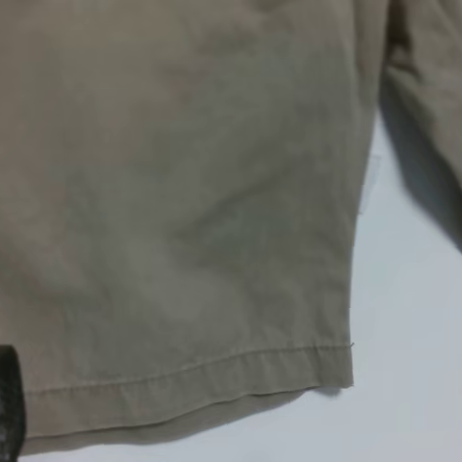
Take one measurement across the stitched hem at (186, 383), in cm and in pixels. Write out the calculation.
True span: about 2.1 cm
Opposite edges: (184, 367), (192, 411)
Span in pixels = sqrt((192 - 184)^2 + (411 - 367)^2) = 45 px
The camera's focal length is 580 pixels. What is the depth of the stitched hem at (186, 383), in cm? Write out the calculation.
Distance = focal length * true span / span in pixels = 580 * 2.1 / 45 = 27.1 cm
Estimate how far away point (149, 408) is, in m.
0.26
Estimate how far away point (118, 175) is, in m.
0.24
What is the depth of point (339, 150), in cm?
27.6
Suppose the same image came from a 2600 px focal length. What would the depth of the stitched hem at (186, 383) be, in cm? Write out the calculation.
Distance = focal length * true span / span in pixels = 2600 * 2.1 / 45 = 121.3 cm
